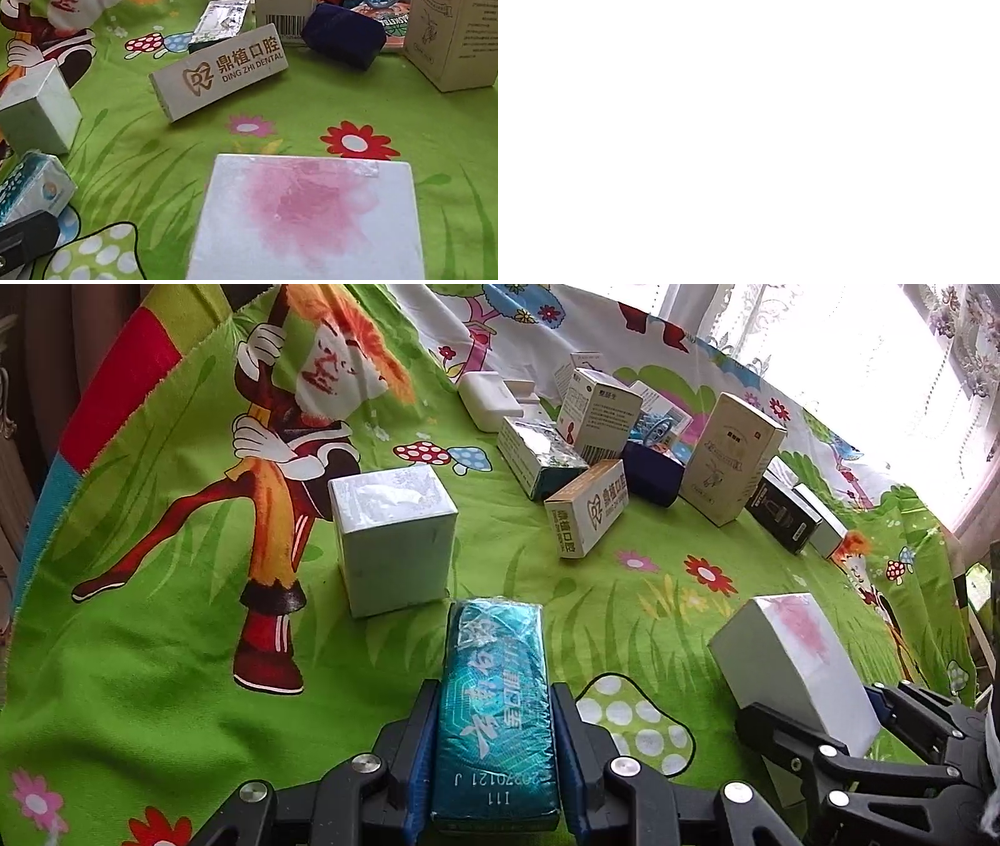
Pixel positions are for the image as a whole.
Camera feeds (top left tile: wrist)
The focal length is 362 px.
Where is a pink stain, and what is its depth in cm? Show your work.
Location: (307, 207)
Endpoints: (249, 213), (365, 213)
Span in pixels = 365 - 249 = 116 px
Physical span ≈ 3.4 cm
Depth = focal length × physical span / span in pixels = 362 × 3.4 / 116 = 10.6 cm
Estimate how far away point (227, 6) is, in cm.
24.0
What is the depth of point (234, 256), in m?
0.10
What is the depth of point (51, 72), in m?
0.16
